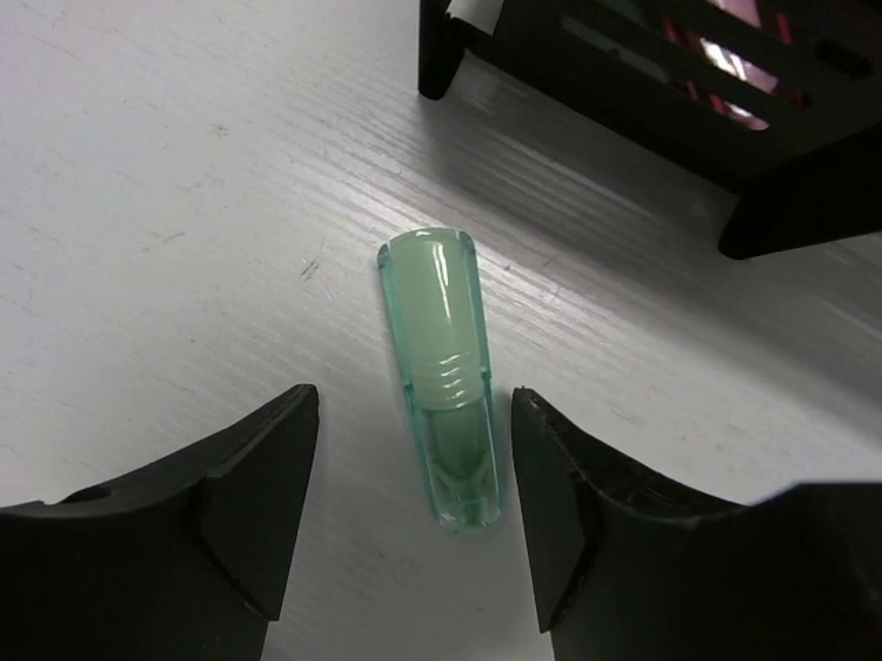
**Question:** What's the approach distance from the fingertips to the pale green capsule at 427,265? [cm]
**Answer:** 2.6 cm

